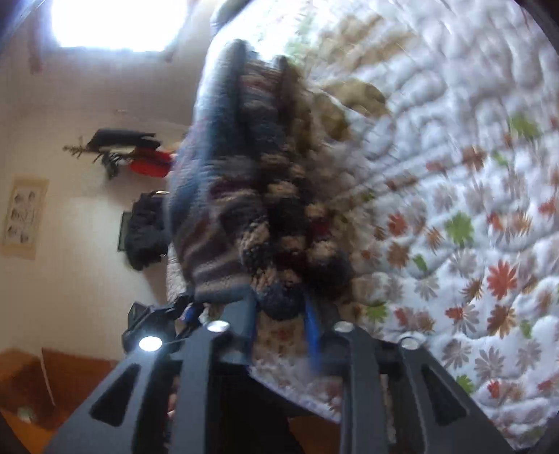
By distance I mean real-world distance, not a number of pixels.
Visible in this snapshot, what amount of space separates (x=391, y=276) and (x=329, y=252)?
3.6 cm

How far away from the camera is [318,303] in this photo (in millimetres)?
96

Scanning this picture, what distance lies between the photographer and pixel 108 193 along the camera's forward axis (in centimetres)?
177.1

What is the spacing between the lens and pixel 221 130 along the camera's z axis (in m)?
0.124

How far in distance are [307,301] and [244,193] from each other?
2.50 inches

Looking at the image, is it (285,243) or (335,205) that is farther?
(335,205)

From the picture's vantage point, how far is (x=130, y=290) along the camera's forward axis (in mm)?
1764

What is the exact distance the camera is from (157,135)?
2199 millimetres

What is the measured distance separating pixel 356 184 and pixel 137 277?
7.577 ft

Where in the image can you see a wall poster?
(25, 218)

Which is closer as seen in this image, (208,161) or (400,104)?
(400,104)

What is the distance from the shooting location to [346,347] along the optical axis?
0.223 ft

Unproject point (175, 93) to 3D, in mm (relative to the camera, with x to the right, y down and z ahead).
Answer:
(-1168, -1504, 1974)

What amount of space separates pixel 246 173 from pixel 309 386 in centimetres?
15.5

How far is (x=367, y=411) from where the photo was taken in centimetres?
3.9

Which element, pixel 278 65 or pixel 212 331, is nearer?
pixel 212 331

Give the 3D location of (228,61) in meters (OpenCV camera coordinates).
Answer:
(-0.038, -0.124, 0.129)

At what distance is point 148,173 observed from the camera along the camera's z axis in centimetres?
194.2
